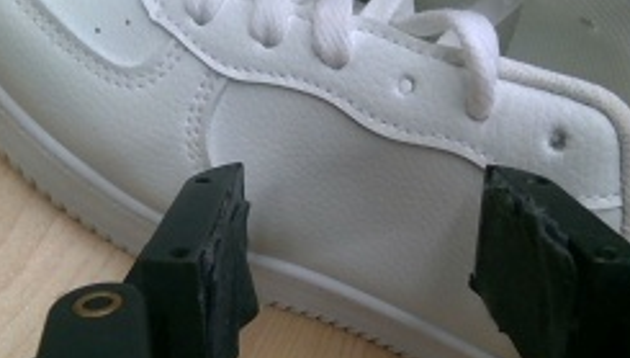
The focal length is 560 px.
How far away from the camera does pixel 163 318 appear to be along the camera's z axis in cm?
7.3

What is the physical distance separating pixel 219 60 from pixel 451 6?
6.0 centimetres

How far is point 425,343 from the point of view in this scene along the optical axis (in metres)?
0.160

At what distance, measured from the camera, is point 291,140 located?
131mm

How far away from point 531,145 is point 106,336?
0.079 meters

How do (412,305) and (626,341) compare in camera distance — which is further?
(412,305)

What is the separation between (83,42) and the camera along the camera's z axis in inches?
5.26

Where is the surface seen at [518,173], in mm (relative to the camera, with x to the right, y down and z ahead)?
(36, -1, 100)

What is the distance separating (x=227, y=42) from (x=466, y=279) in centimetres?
7.8

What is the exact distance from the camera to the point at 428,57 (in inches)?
4.76

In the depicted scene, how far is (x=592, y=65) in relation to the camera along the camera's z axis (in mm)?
145

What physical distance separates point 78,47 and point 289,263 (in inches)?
2.92

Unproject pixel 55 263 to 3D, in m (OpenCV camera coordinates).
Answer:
(-0.074, 0.024, 0.156)

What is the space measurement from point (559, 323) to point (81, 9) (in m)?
0.123

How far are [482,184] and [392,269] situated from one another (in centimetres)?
3.9

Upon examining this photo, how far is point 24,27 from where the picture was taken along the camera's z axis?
136 mm

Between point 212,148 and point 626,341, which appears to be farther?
point 212,148

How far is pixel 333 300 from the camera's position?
15.4 centimetres

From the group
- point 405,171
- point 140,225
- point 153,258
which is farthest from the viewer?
point 140,225

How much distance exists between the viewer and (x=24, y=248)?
0.155m

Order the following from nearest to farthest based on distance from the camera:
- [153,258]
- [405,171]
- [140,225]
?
[153,258] < [405,171] < [140,225]

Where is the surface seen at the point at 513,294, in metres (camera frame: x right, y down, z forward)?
(0.033, 0.019, 0.092)

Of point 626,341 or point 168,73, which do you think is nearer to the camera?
point 626,341
